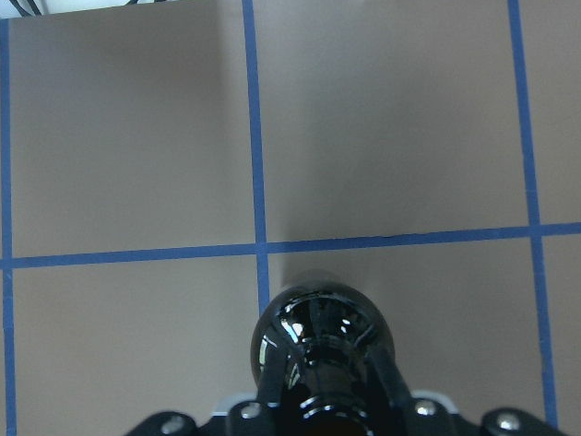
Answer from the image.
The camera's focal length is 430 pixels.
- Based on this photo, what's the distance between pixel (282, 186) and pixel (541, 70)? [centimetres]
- 25 centimeters
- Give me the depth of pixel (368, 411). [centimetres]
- 13 centimeters
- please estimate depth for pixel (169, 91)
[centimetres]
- 40 centimeters
